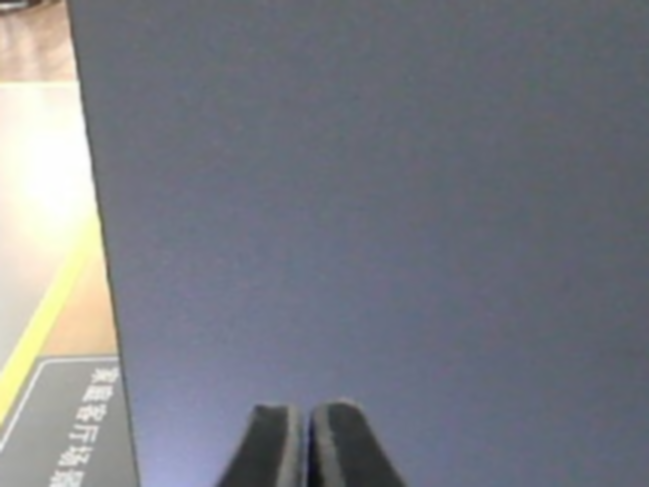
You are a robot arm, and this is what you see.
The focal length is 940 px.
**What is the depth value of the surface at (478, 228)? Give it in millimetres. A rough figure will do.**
539

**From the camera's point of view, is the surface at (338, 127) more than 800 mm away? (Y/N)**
N

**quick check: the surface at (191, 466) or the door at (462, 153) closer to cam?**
door at (462, 153)

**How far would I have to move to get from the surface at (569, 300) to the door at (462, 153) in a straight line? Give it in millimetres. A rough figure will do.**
116

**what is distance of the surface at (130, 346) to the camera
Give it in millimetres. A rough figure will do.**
583

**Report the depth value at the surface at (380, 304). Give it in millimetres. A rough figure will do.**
562

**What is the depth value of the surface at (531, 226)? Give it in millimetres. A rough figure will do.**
538

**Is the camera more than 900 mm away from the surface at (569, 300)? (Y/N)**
N

